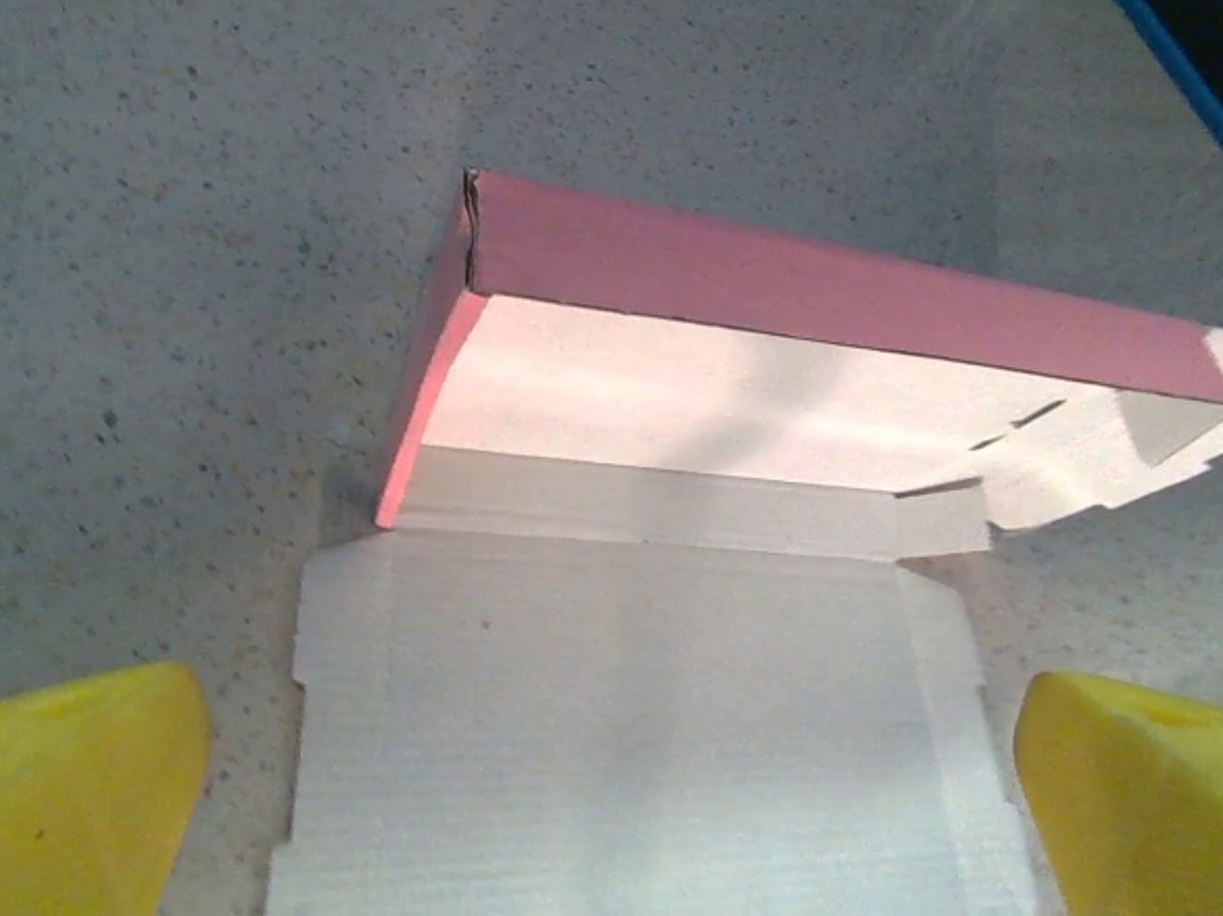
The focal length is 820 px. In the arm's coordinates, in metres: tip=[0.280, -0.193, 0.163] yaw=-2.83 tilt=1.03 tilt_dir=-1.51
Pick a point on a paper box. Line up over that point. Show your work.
Paper box: at (806, 291)
Spot straight below the gripper: (393, 797)
Gap right in the image ≈ 0.051 m
Gap up in the image ≈ 0.087 m
Image right, in the arm's axes = (cos(yaw), sin(yaw)) = (cos(-2.83), sin(-2.83)) = (-0.952, -0.307)
Image up, in the arm's axes = (-sin(yaw), cos(yaw)) = (0.307, -0.952)
Move = gap right × image right + gap up × image up = 0.051 × (-0.952, -0.307) + 0.087 × (0.307, -0.952) = (-0.022, -0.098) m
New position = tip + move = (0.280, -0.193) + (-0.022, -0.098) = (0.258, -0.291) m
Length of the move = √((-0.022)² + (-0.098)²) = 0.100 m
Lined up already (within 0.02 m)? 0.100 ≥ 0.02, so no
